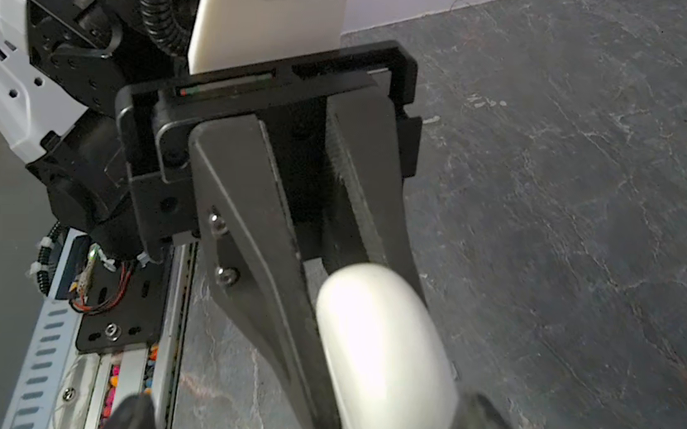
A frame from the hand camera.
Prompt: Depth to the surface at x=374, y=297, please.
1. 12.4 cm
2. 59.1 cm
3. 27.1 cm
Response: 1

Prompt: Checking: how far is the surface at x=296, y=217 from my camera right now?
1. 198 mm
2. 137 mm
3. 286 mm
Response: 1

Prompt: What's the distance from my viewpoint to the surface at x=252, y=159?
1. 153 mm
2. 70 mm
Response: 1

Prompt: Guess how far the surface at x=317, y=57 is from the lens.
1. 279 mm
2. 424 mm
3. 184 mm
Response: 3

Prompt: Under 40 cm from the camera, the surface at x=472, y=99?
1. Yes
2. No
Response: 2

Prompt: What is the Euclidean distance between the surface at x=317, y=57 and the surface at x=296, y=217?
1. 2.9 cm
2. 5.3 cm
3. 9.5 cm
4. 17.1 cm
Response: 2

